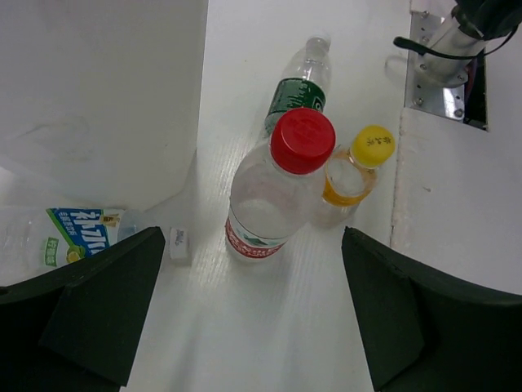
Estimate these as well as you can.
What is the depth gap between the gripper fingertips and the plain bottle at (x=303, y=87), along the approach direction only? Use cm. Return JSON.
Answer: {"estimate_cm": 25.5}
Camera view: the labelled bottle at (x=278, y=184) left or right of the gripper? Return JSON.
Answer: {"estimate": "right"}
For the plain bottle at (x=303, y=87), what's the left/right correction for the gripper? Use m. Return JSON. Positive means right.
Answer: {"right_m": 0.055}
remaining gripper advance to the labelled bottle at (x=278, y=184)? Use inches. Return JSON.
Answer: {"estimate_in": 1.7}
